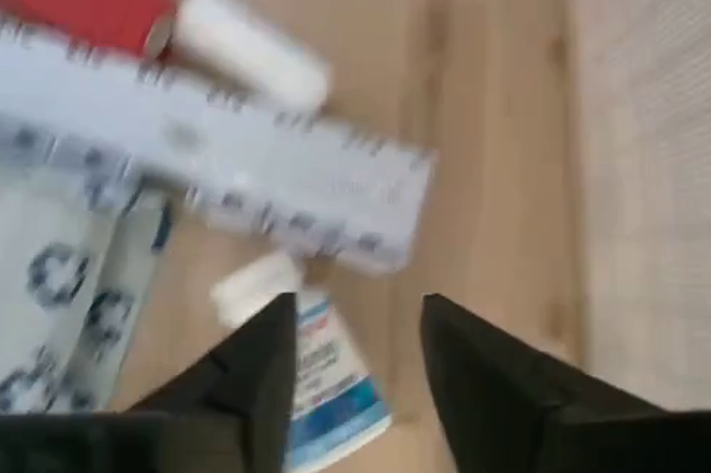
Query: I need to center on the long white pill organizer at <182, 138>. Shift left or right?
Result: left
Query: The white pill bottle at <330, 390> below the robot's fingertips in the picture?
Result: yes
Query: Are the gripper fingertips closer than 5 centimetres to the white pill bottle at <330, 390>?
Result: no
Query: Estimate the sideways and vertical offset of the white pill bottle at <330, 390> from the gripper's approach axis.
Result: 0.8 centimetres left / 6.2 centimetres down
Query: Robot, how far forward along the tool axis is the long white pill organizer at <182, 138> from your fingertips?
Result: 11.1 centimetres
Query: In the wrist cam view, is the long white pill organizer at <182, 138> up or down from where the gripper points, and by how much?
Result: 2.5 centimetres up
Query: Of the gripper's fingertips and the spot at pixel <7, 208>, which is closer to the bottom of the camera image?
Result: the gripper's fingertips
